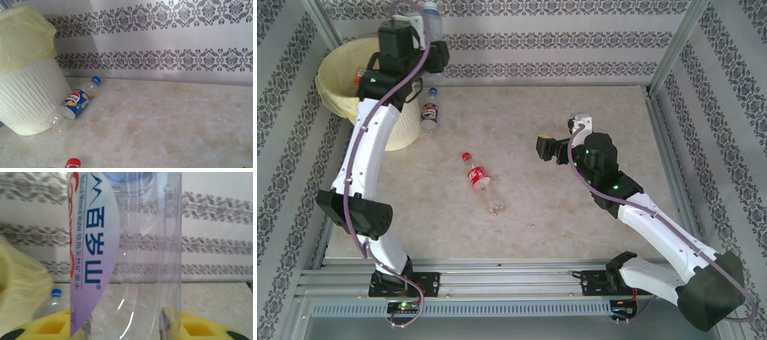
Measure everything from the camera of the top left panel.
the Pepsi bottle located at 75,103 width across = 0.055 m
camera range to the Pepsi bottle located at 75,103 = 0.549 m
